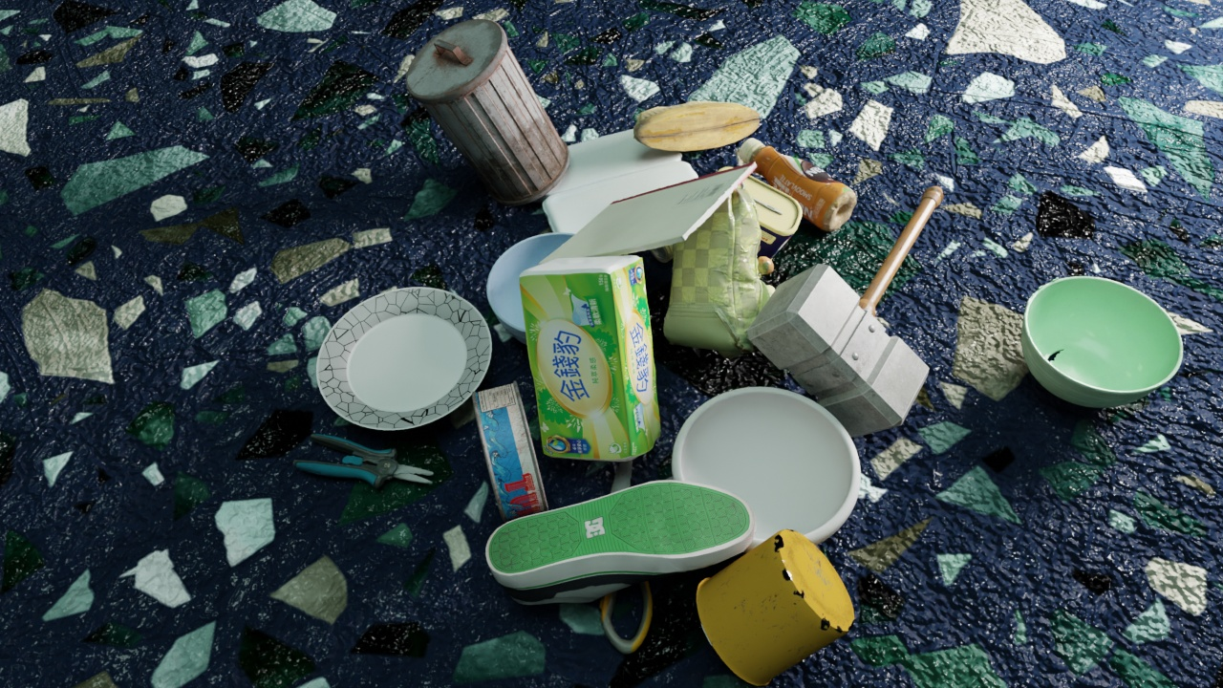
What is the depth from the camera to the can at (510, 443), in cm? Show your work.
Opposite edges: (493, 388), (524, 515)
Actual size across the line of sight ≈ 12.7 cm
Size in the image = √((524 − 493)² + (515 − 388)²) = 131 px
Focal length ≈ 880 px
Depth = focal length × actual size ÷ size in the image = 880 × 12.7 ÷ 131 = 85.3 cm
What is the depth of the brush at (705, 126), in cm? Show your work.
Opposite edges: (633, 132), (760, 120)
Actual size across the line of sight ≈ 16.8 cm
Size in the image = √((760 − 633)² + (132 − 120)²) = 128 px
Depth = focal length × actual size ÷ size in the image = 880 × 16.8 ÷ 128 = 115.5 cm
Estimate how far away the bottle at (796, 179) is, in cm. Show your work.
Opposite edges: (739, 145), (850, 217)
Actual size across the line of sight ≈ 16.7 cm
Size in the image = √((850 − 739)² + (217 − 145)²) = 132 px
Depth = focal length × actual size ÷ size in the image = 880 × 16.7 ÷ 132 = 111.3 cm
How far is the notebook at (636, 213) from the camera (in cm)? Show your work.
Opposite edges: (543, 261), (755, 167)
Actual size across the line of sight ≈ 24.5 cm
Size in the image = √((755 − 543)² + (261 − 167)²) = 232 px
Depth = focal length × actual size ÷ size in the image = 880 × 24.5 ÷ 232 = 92.9 cm
